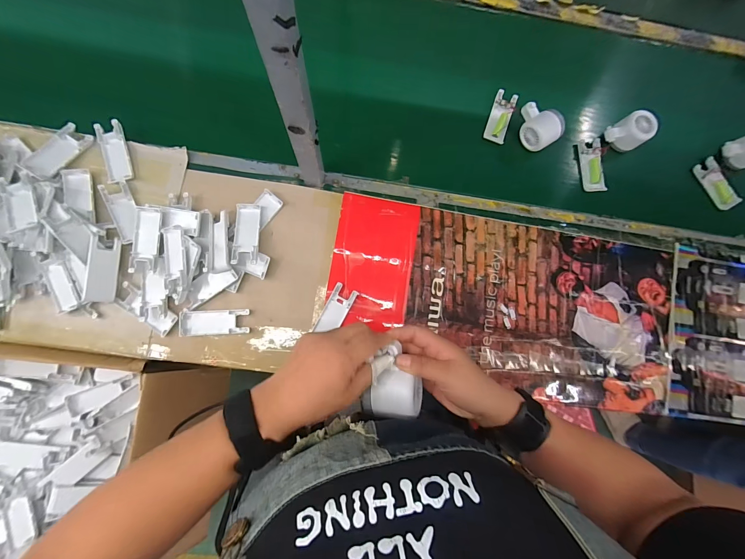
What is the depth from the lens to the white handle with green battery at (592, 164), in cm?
62.0
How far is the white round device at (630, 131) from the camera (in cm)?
60.1
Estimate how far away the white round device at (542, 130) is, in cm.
60.1
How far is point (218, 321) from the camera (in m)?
0.512
